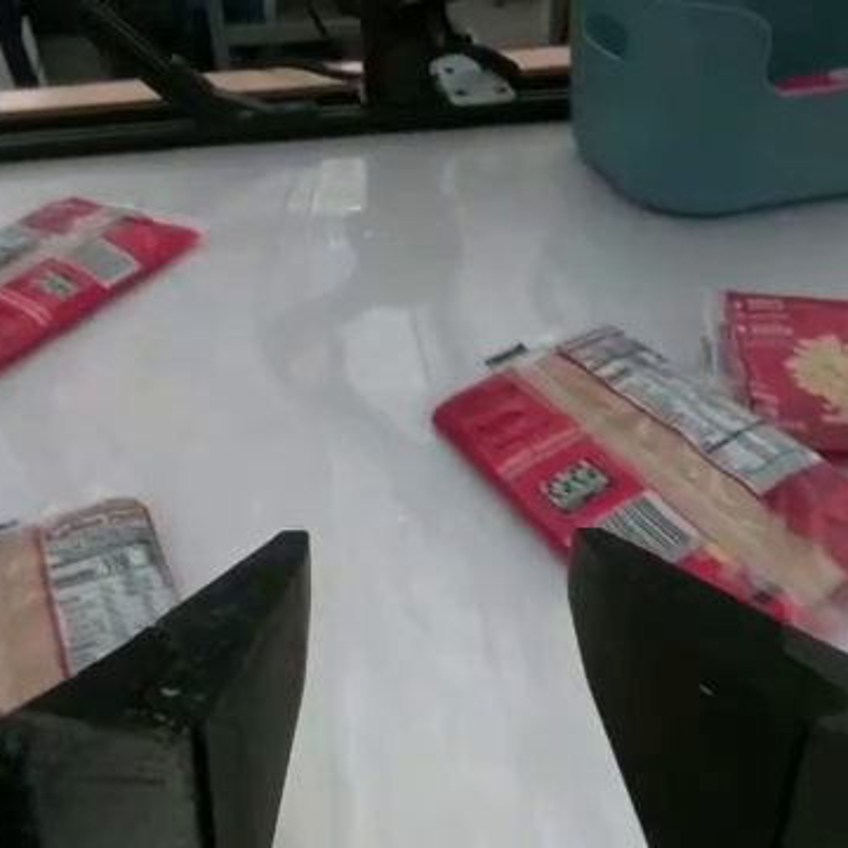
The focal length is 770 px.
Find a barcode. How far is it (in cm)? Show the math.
Pixel: (639, 521)
Edge pixels: (618, 506), (695, 545)
Size in pixels = √((695 − 618)² + (545 − 506)²) = 86 px
Real size ≈ 2.8 cm
Depth = focal length × real size / size in pixels = 770 × 2.8 / 86 = 25.1 cm
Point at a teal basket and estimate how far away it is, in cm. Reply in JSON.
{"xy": [714, 144], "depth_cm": 40.5}
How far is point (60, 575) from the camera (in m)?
0.254
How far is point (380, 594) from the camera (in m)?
0.260
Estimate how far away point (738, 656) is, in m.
0.068
